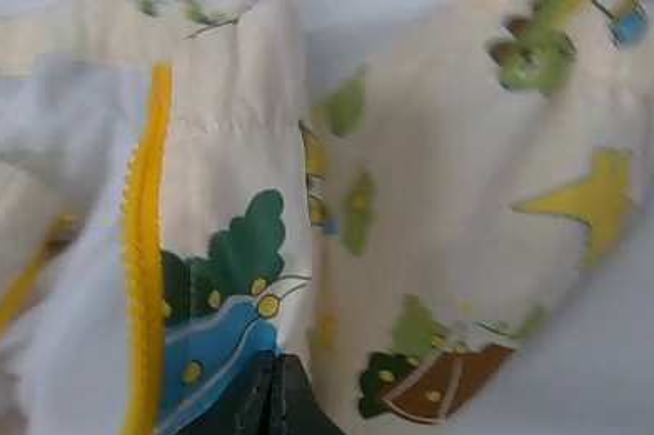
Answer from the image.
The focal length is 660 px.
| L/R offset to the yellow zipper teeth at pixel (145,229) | 36mm to the left |
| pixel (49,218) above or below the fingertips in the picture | above |
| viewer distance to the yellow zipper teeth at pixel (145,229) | 173mm |
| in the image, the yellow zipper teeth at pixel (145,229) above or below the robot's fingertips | above |
